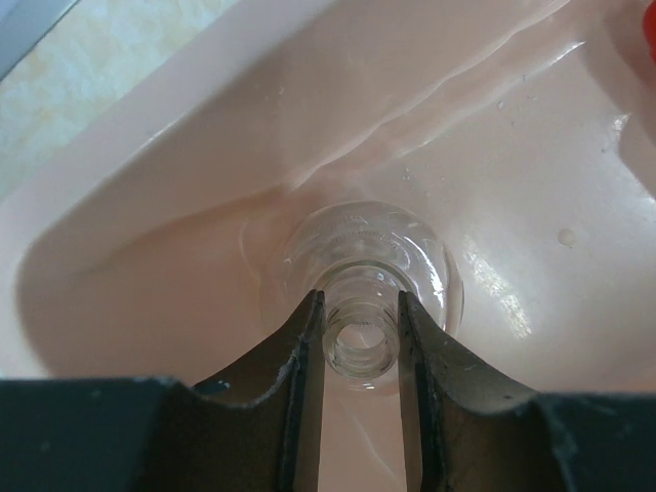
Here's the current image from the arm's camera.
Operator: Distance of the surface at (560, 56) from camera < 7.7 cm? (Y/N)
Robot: N
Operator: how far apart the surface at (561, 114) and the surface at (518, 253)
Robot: 7 cm
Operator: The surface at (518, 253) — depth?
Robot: 21 cm
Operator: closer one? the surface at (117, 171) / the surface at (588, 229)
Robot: the surface at (117, 171)
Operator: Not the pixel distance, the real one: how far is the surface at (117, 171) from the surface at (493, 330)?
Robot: 19 cm
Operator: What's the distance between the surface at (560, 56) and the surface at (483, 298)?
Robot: 12 cm
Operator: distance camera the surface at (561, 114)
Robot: 20 cm
